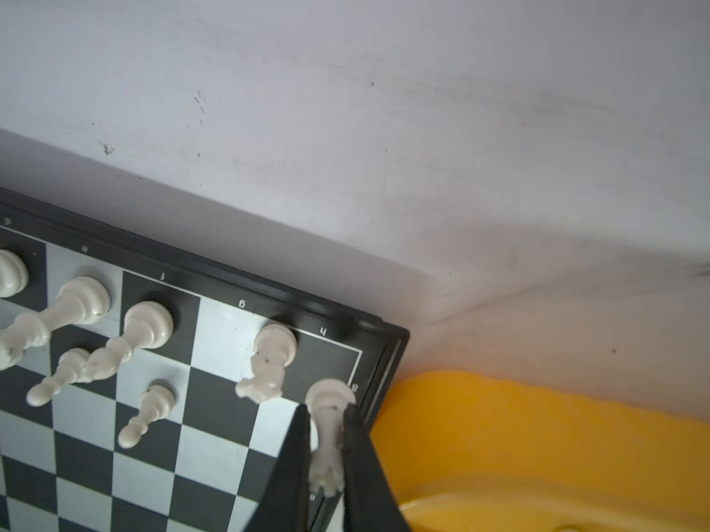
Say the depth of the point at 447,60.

10.9 cm.

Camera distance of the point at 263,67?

10.9 cm.

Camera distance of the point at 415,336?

14.8 cm.

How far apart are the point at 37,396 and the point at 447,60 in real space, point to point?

20.4 cm.

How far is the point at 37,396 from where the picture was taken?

11.3 cm.

